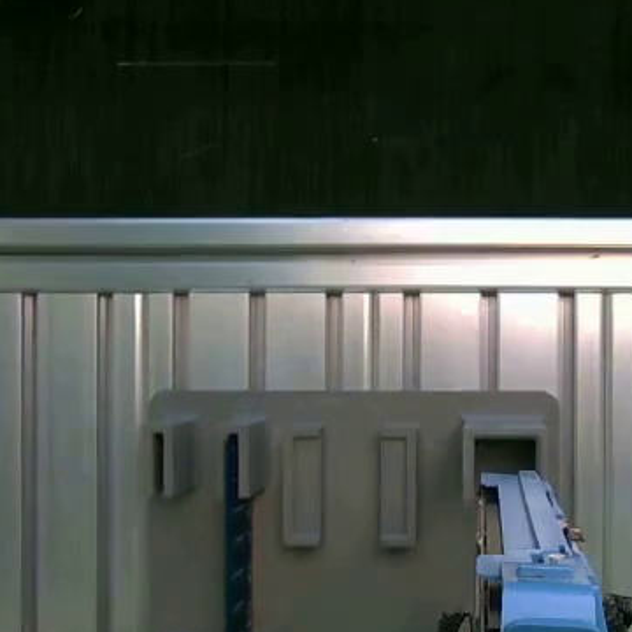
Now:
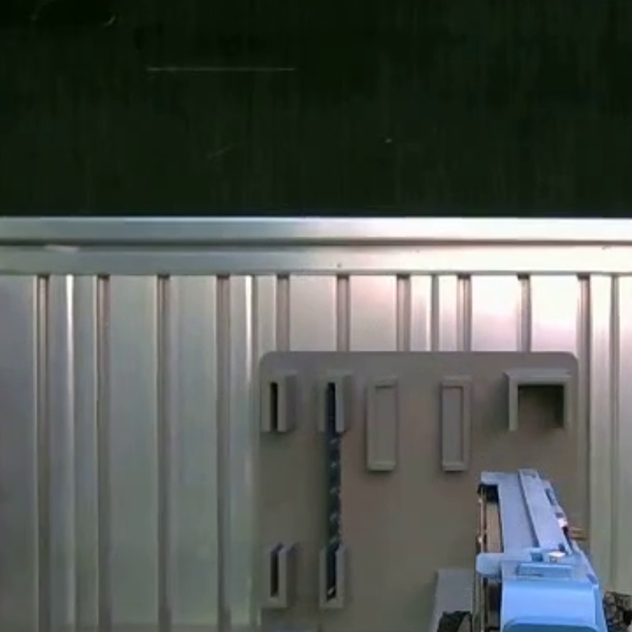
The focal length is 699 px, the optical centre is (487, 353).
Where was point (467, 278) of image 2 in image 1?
[416, 295]
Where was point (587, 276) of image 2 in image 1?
[571, 293]
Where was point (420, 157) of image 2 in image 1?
[409, 156]
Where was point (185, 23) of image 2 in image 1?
[156, 14]
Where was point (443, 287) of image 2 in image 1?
[385, 307]
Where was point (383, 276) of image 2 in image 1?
[309, 294]
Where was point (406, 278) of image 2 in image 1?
[338, 296]
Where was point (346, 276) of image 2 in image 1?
[262, 294]
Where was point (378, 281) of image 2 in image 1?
[302, 300]
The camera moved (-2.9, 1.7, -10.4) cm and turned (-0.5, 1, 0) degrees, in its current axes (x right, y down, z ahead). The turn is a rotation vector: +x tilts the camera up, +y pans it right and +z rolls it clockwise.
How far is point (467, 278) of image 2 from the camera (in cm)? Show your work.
Match in image 1: (416, 295)
Lens distortion: small
Without the rotation = (416, 295) rotated by (0.5, -1, 0) degrees = (404, 289)
Parallax in x = 404 - 467 = -63 px
Pixels from centre = 404 - 487 = -83 px
Depth = (focal length * move right - pixels from centre * move ahead) / parallax = (699 * (-2.9) - (-83) * (-10.4)) / (-63) = (-2027.1 - 863.2) / (-63) = -2890.3 / (-63) = 45.9 cm
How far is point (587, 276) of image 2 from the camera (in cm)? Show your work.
Match in image 1: (571, 293)
Lens distortion: small
Without the rotation = (571, 293) rotated by (0.5, -1, 0) degrees = (559, 287)
Parallax in x = 559 - 587 = -28 px
Pixels from centre = 559 - 487 = 72 px
Depth = (focal length * move right - pixels from centre * move ahead) / parallax = (699 * (-2.9) - 72 * (-10.4)) / (-28) = (-2027.1 - (-748.8)) / (-28) = -1278.3 / (-28) = 45.7 cm
